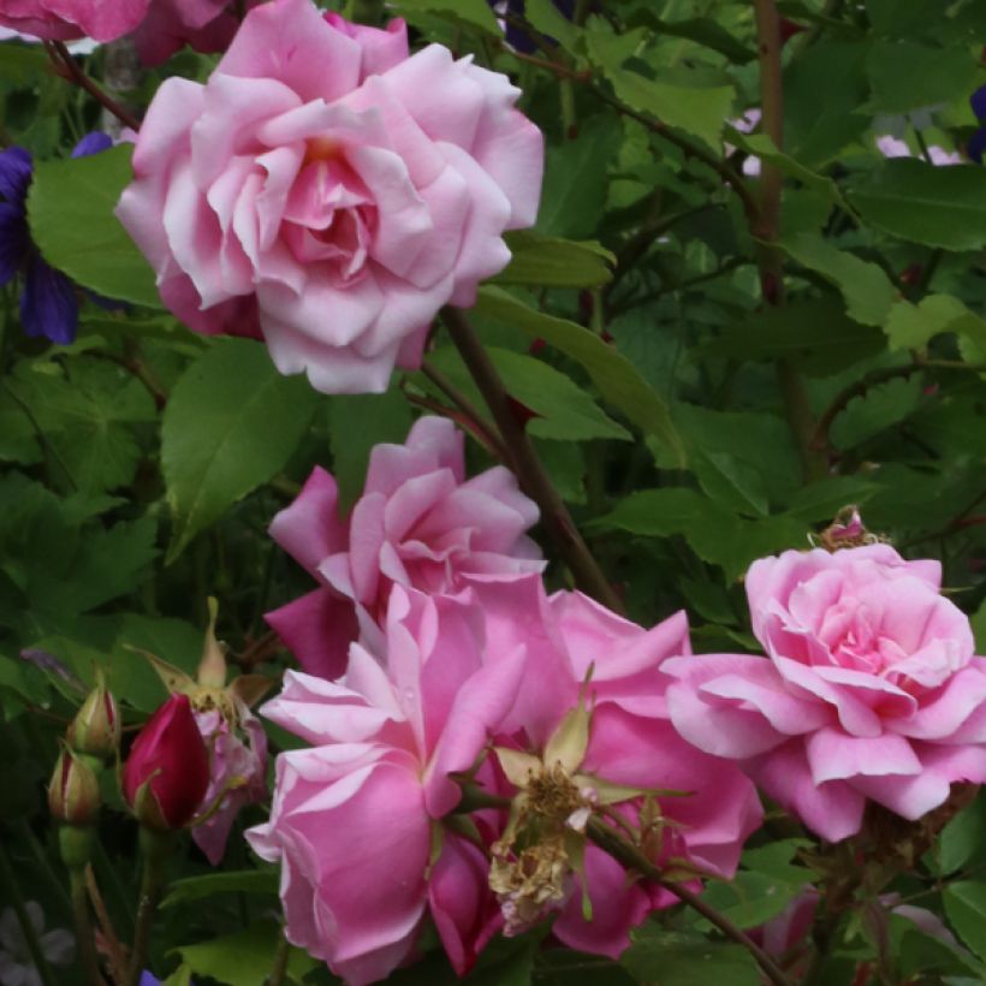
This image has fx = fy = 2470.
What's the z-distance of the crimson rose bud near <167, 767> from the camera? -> Approx. 448 mm
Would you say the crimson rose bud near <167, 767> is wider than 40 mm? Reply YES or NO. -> NO
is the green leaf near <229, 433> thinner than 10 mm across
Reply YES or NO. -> NO
